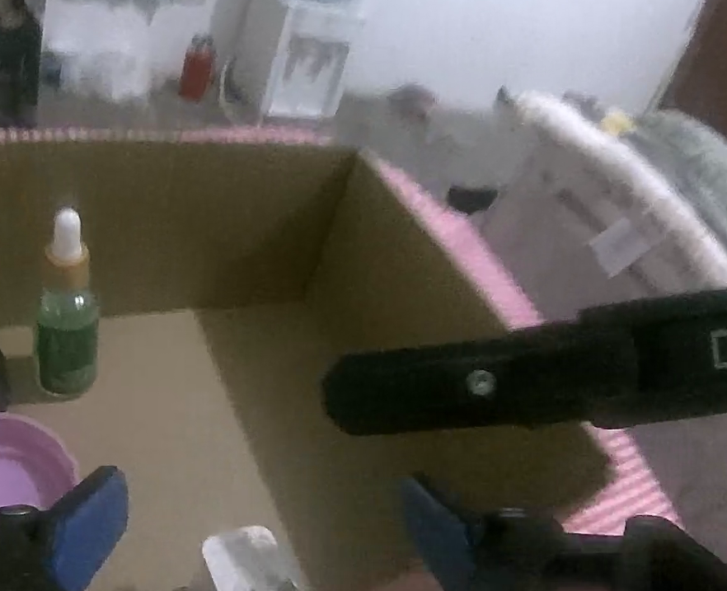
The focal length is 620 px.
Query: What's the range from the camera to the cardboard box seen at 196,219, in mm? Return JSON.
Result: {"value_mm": 299}
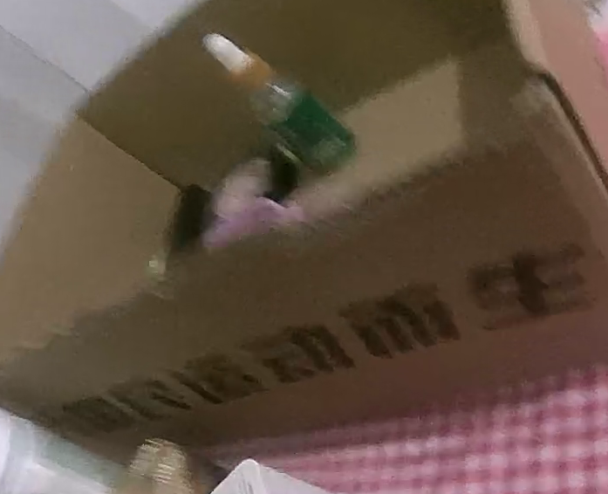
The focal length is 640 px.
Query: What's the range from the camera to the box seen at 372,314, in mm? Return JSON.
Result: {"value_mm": 184}
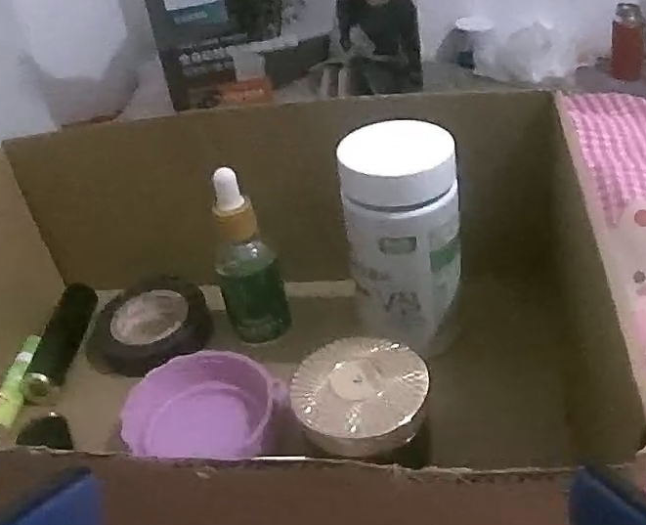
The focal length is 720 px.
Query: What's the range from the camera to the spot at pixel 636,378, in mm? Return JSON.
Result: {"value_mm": 174}
